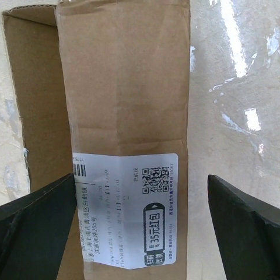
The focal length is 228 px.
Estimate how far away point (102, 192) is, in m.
0.133
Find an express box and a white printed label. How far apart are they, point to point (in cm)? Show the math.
Express box: pixel (125, 87), depth ≈ 11.9 cm
White printed label: pixel (125, 210), depth ≈ 13.3 cm
Gap in the image plane ≈ 6.8 cm
Depth gap = 13.3 − 11.9 = 1.4 cm
Distance = √(gap in the image plane² + depth gap²) = √(6.8² + 1.4²) = 6.9 cm
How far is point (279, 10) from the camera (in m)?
0.173
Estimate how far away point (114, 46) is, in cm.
11.5
